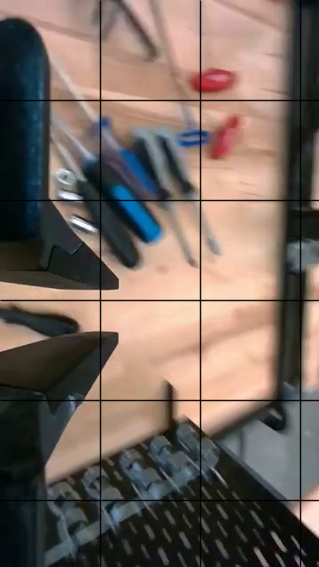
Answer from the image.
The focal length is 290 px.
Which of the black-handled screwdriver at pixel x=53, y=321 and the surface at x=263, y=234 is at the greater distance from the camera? The surface at x=263, y=234 is the more distant one.
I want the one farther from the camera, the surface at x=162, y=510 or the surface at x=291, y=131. The surface at x=291, y=131 lies farther out.
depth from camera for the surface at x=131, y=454 Around 0.388 m.
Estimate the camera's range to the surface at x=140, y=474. About 0.353 m.
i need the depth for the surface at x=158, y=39 Roughly 0.345 m.
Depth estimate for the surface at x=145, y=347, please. Roughly 0.413 m.
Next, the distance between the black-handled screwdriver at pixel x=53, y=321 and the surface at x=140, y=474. My estimate is 0.219 m.
